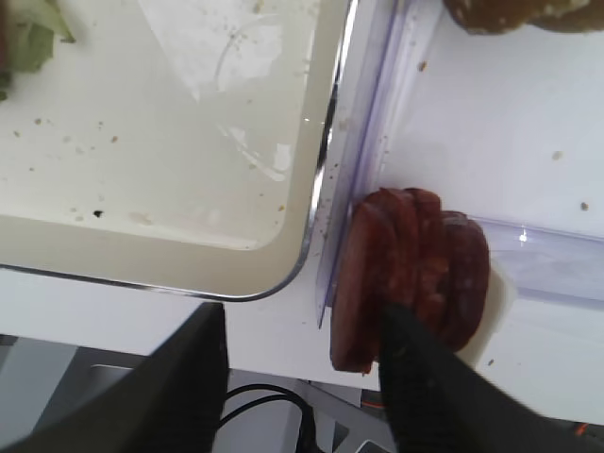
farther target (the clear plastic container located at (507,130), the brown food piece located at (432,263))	The clear plastic container.
